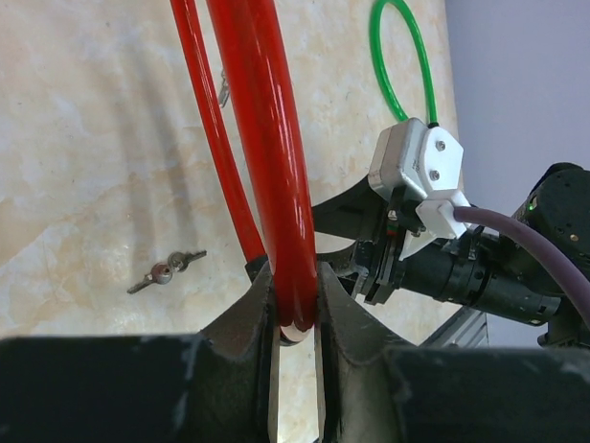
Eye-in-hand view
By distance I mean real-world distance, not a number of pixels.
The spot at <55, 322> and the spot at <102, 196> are 0.08 m apart.
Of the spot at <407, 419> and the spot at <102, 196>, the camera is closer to the spot at <407, 419>.
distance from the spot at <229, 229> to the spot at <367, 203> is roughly 0.11 m
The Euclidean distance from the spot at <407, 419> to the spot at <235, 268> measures 0.28 m.
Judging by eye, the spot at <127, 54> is 0.25 m from the camera.
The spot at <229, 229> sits 0.31 m from the camera.
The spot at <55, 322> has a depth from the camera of 0.21 m.
